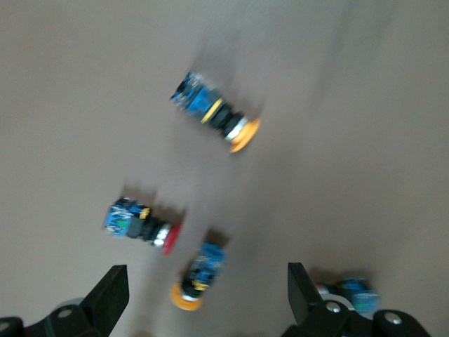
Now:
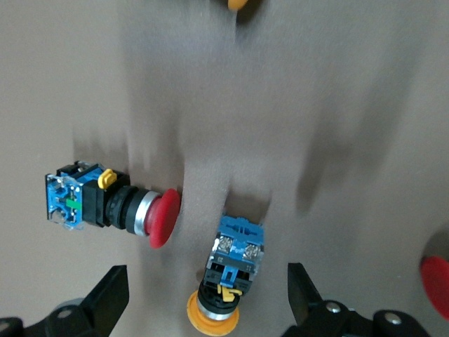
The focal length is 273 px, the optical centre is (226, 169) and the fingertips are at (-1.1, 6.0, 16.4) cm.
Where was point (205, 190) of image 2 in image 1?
[196, 226]
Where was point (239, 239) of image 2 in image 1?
[211, 256]
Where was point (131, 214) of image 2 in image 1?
[156, 235]
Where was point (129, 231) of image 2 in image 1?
[152, 244]
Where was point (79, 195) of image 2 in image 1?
[128, 220]
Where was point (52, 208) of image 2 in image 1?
[107, 224]
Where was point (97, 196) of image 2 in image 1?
[138, 223]
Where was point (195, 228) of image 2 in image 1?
[187, 247]
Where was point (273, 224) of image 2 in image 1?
[232, 251]
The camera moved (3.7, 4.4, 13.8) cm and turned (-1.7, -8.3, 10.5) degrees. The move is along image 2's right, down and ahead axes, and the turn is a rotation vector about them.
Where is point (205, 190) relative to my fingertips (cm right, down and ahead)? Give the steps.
Match in image 1: (196, 226)
Lens distortion: small
With the camera's turn undone = (196, 226) rotated by (1.7, 8.3, -10.5) degrees = (246, 218)
Shift in x = 246 - 205 = 41 px
Pixels from centre = 246 - 226 = 20 px
Depth = (focal length * move right - pixels from centre * move ahead) / shift = (273 * 3.7 - 20 * 13.8) / 41 = (1010.1 - 276) / 41 = 734.1 / 41 = 17.9 cm
Right of the camera = (x - centre x) * depth / focal length = (205 - 226) * 17.9 / 273 = -1.4 cm
Down from the camera = (y - centre y) * depth / focal length = (190 - 169) * 17.9 / 273 = 1.4 cm
Offset = (right, down, depth) - fingertips = (-1.4, 1.4, 17.9) - (-1.1, 6.0, 16.4) = (-0.3, -4.6, 1.5) cm
If I closed now, would that point be between the fingertips? no
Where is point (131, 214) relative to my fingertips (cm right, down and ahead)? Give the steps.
Match in image 1: (156, 235)
Lens distortion: small
With the camera's turn undone = (156, 235) rotated by (1.7, 8.3, -10.5) degrees = (209, 233)
Shift in x = 209 - 131 = 78 px
Pixels from centre = 209 - 226 = -17 px
Depth = (focal length * move right - pixels from centre * move ahead) / shift = (273 * 3.7 - (-17) * 13.8) / 78 = (1010.1 - (-234.6)) / 78 = 1244.7 / 78 = 16.0 cm
Right of the camera = (x - centre x) * depth / focal length = (131 - 226) * 16.0 / 273 = -5.6 cm
Down from the camera = (y - centre y) * depth / focal length = (214 - 169) * 16.0 / 273 = 2.6 cm
Offset = (right, down, depth) - fingertips = (-5.6, 2.6, 16.0) - (-1.1, 6.0, 16.4) = (-4.5, -3.4, -0.4) cm
If I closed now, would that point be between the fingertips? no
